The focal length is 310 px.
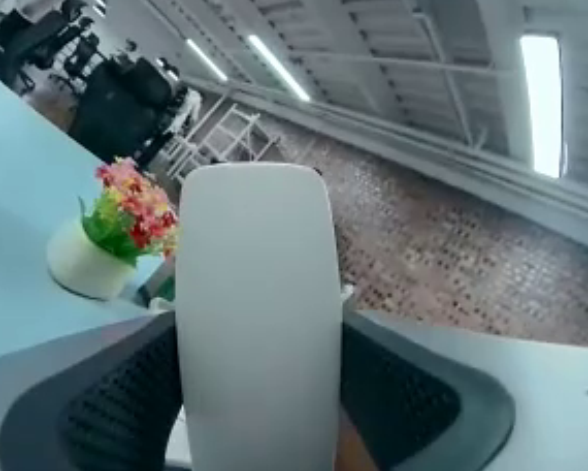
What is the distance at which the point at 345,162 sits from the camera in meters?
4.274

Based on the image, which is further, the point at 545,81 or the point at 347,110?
the point at 347,110

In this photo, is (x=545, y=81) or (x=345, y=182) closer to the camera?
(x=545, y=81)

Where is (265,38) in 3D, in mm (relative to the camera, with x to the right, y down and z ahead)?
(-394, -2866, 3923)

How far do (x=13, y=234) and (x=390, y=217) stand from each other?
139.40 inches

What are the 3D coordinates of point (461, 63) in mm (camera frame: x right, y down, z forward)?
(1507, -1424, 2283)

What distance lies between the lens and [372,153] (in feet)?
13.410

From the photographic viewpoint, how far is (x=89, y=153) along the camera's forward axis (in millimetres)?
843

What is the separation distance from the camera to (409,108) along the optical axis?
3607 mm

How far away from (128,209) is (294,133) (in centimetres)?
515.4

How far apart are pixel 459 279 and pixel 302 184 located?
10.653ft

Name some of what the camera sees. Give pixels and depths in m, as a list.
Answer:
- handset [256, 333]: 0.094 m

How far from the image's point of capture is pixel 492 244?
111.97 inches

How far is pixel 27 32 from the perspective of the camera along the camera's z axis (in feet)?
4.218

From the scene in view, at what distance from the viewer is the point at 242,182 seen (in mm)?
97

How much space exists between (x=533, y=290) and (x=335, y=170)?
2776 mm

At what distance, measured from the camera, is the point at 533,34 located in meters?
1.121

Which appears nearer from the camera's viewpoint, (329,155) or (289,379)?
(289,379)
